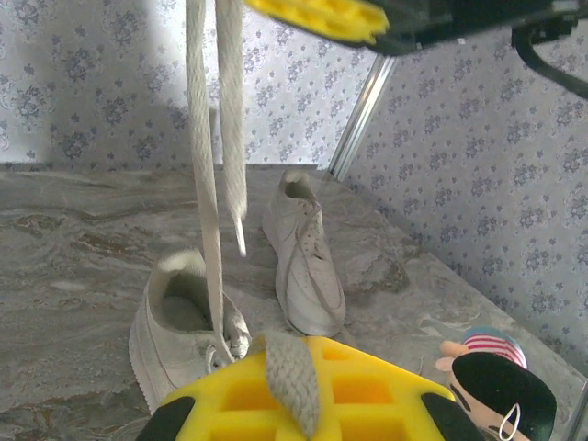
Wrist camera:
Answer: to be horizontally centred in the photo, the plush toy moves left.
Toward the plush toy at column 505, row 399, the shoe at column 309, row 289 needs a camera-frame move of 21.1 cm to the right, 10.6 cm down and 7.3 cm back.
